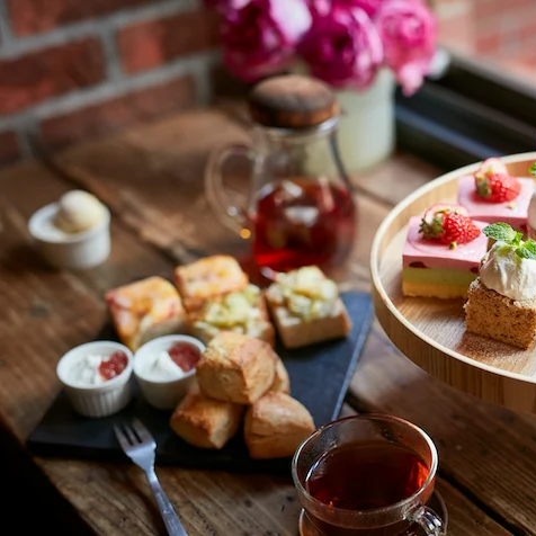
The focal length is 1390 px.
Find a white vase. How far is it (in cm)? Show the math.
Pixel: (367, 124)
Edges: (356, 172), (381, 70)
Size in the image = √((381 − 356)² + (172 − 70)²) = 105 px
True size ≈ 9.4 cm
Distance = focal length × true size / size in the image = 1390 × 9.4 / 105 = 124.4 cm
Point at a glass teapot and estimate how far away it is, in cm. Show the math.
Pixel: (289, 179)
Edges: (285, 76), (292, 267)
Size in the image = √((292 − 285)² + (267 − 76)²) = 191 px
True size ≈ 15.1 cm
Distance = focal length × true size / size in the image = 1390 × 15.1 / 191 = 109.9 cm
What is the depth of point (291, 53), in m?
1.16
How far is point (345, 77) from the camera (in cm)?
114.0
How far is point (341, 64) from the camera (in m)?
1.13
